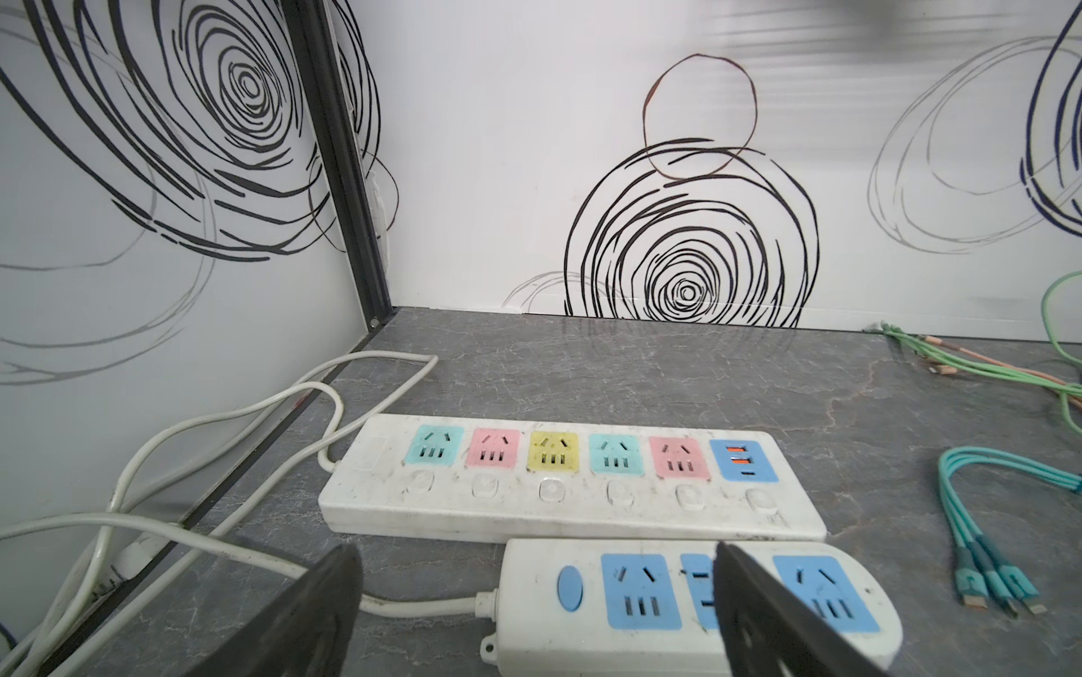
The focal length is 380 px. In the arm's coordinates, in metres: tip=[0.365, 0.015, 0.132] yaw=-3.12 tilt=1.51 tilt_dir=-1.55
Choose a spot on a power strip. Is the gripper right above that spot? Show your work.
Power strip: at (486, 480)
Where the gripper would land: below the picture
Offset right in the picture ≈ -0.030 m
Offset up in the picture ≈ 0.119 m
Picture right, in the arm's axes = (cos(yaw), sin(yaw)) = (cos(-3.12), sin(-3.12)) = (-1.000, -0.022)
Picture up, in the arm's axes = (-sin(yaw), cos(yaw)) = (0.022, -1.000)
Move = offset right × picture right + offset up × picture up = -0.030 × (-1.000, -0.022) + 0.119 × (0.022, -1.000) = (0.033, -0.118) m
Goal = tip + move = (0.365, 0.015) + (0.033, -0.118) = (0.398, -0.103) m
Length of the move = √(0.033² + (-0.118)²) = 0.123 m
Lined up (within 0.02 m)? 0.123 ≥ 0.02, so no
